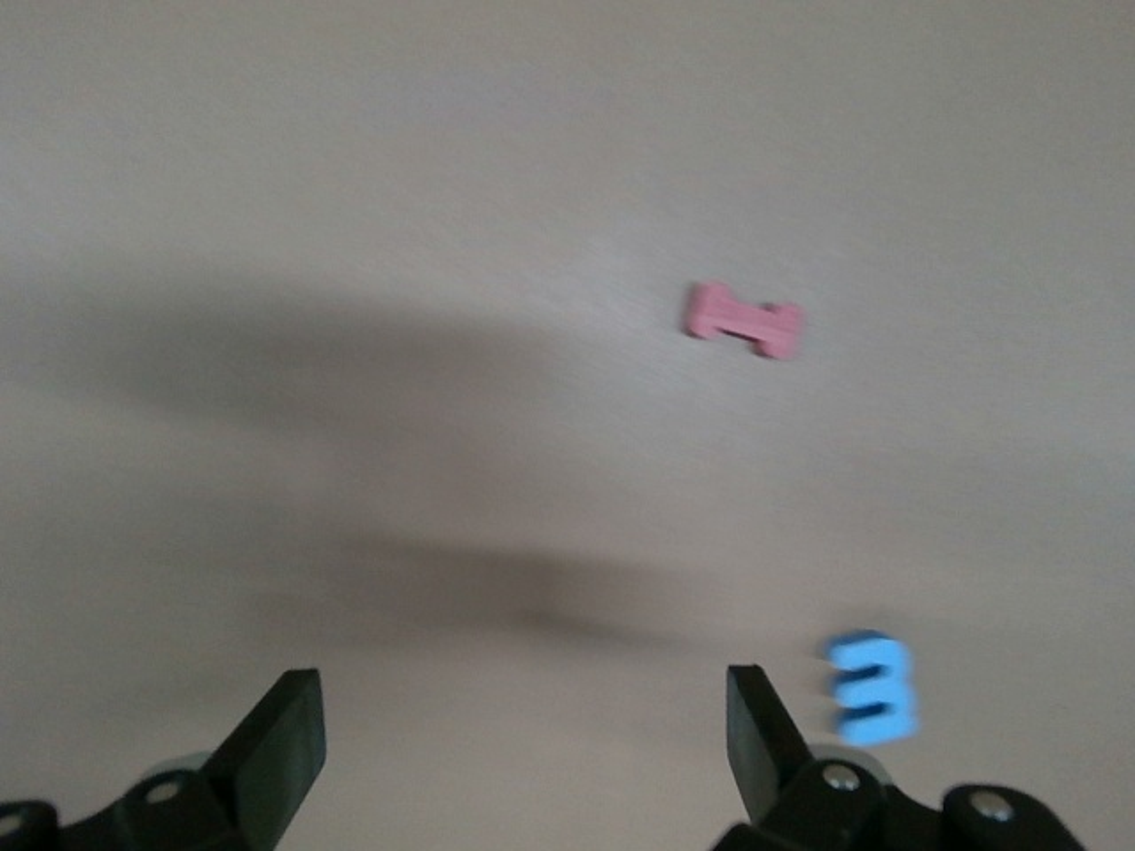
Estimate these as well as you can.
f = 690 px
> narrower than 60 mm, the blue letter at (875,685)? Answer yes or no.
yes
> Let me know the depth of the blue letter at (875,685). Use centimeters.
23 cm from the camera.
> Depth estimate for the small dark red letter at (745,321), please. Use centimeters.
Roughly 21 cm.
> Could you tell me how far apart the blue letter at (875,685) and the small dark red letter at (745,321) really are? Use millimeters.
~129 mm
